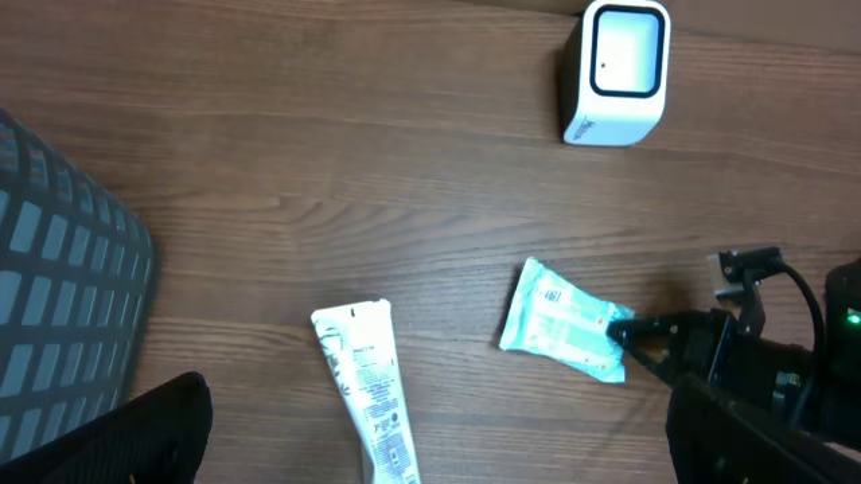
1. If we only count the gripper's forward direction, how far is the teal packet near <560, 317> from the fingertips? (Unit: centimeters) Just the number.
27.2
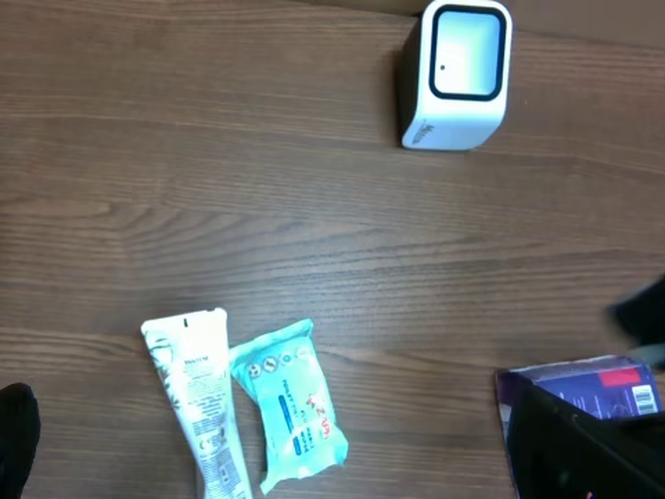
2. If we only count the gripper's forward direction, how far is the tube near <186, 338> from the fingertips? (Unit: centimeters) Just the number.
24.0
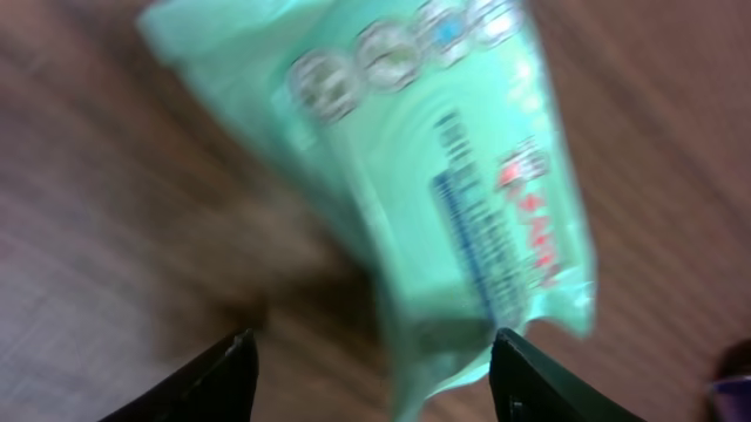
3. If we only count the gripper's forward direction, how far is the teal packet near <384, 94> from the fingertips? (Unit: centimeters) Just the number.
1.6
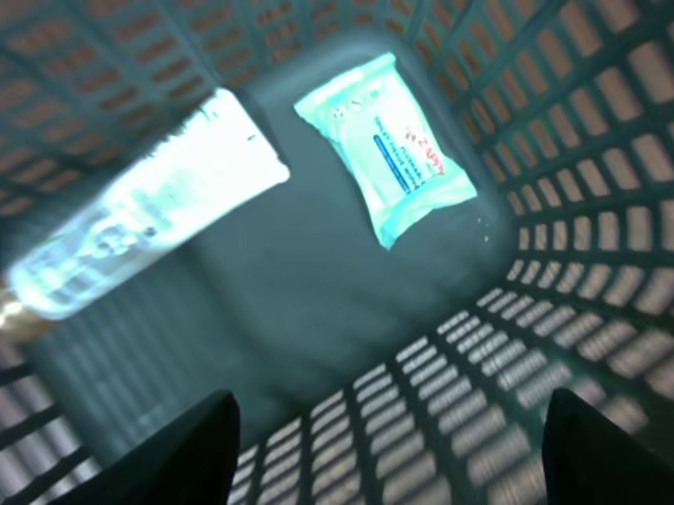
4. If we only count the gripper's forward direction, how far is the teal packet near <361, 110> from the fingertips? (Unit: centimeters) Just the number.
28.5
